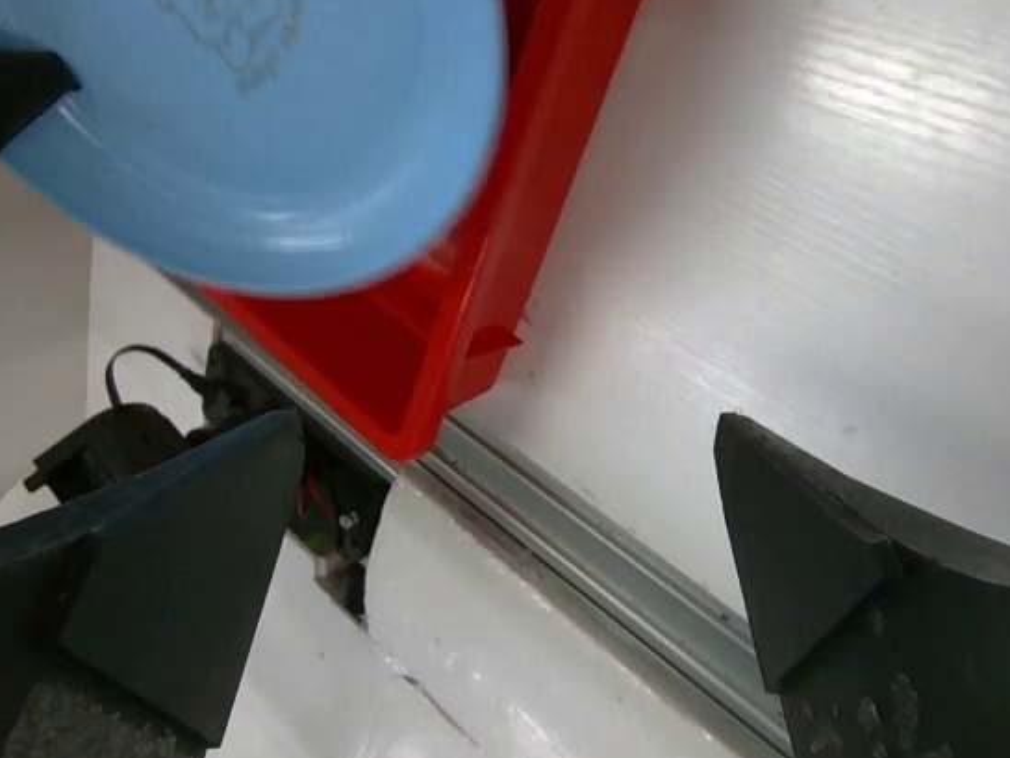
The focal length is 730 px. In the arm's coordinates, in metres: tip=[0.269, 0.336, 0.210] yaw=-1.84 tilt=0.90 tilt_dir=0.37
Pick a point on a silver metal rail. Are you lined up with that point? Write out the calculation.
Silver metal rail: pixel (610, 566)
Where the gripper would land, going straight down: (803, 311)
Error right in the image ≈ -0.093 m
Error up in the image ≈ -0.146 m
Image right, in the arm's axes = (cos(yaw), sin(yaw)) = (cos(-1.84), sin(-1.84)) = (-0.266, -0.964)
Image up, in the arm's axes = (-sin(yaw), cos(yaw)) = (0.964, -0.266)
Move = error right * image right + error up * image up = -0.093 * (-0.266, -0.964) + (-0.146) * (0.964, -0.266) = (-0.116, 0.128) m
Goal = tip + move = (0.269, 0.336) + (-0.116, 0.128) = (0.153, 0.464) m
Distance to move = sqrt((-0.116)^2 + 0.128^2) = 0.173 m
Lined up (within 0.02 m)? 0.173 >= 0.02, so no
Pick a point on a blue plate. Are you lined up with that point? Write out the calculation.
Blue plate: pixel (241, 102)
Where the gripper would land, going straight down: (803, 311)
Error right in the image ≈ -0.158 m
Error up in the image ≈ 0.080 m
Image right, in the arm's axes = (cos(yaw), sin(yaw)) = (cos(-1.84), sin(-1.84)) = (-0.266, -0.964)
Image up, in the arm's axes = (-sin(yaw), cos(yaw)) = (0.964, -0.266)
Move = error right * image right + error up * image up = -0.158 * (-0.266, -0.964) + 0.080 * (0.964, -0.266) = (0.119, 0.131) m
Goal = tip + move = (0.269, 0.336) + (0.119, 0.131) = (0.388, 0.467) m
Distance to move = sqrt(0.119^2 + 0.131^2) = 0.177 m
Lined up (within 0.02 m)? 0.177 >= 0.02, so no
